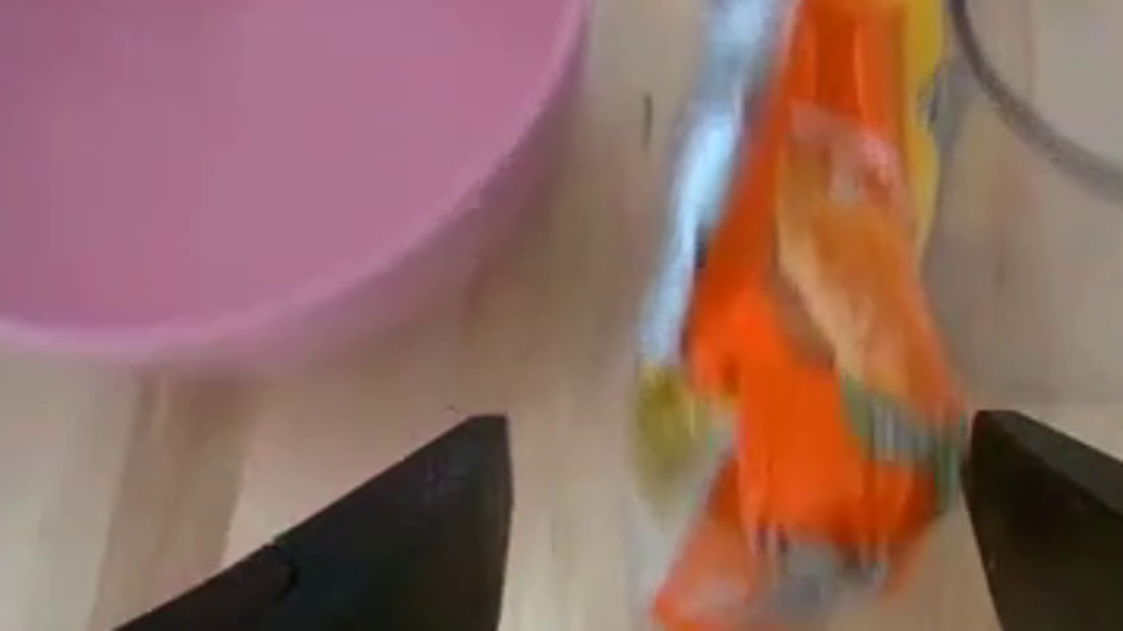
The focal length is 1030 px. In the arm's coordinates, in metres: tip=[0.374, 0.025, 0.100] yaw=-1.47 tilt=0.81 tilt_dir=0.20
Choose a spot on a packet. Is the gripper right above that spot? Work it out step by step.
Packet: at (812, 241)
Spot straight below the gripper: (756, 459)
Error right in the picture ~ 0.008 m
Error up in the picture ~ 0.025 m
Picture right, in the arm's axes = (cos(yaw), sin(yaw)) = (cos(-1.47), sin(-1.47)) = (0.101, -0.995)
Picture up, in the arm's axes = (-sin(yaw), cos(yaw)) = (0.995, 0.101)
Move = error right * picture right + error up * picture up = 0.008 * (0.101, -0.995) + 0.025 * (0.995, 0.101) = (0.026, -0.005) m
Goal = tip + move = (0.374, 0.025) + (0.026, -0.005) = (0.400, 0.020) m
Length of the move = sqrt(0.026**2 + (-0.005)**2) = 0.026 m
Lined up (within 0.02 m)? 0.026 >= 0.02, so no
